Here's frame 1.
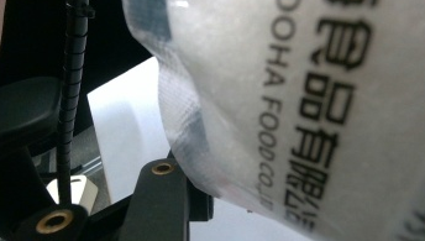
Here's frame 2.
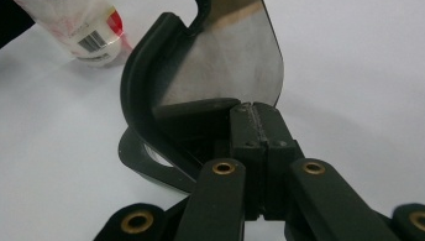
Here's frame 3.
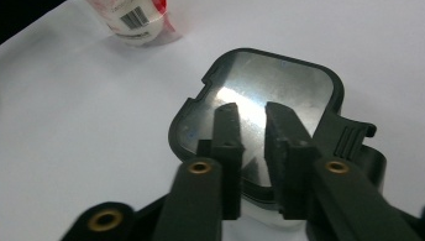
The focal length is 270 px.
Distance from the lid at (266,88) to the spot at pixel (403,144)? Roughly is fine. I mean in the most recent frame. Approximately 11 centimeters.
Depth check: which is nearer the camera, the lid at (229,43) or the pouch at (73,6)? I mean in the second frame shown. The lid.
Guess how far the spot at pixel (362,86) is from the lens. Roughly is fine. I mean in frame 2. Approximately 22 centimeters.
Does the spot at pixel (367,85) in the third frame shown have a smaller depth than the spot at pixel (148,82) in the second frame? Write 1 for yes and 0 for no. 0
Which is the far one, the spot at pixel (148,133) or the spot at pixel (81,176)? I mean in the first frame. The spot at pixel (81,176).
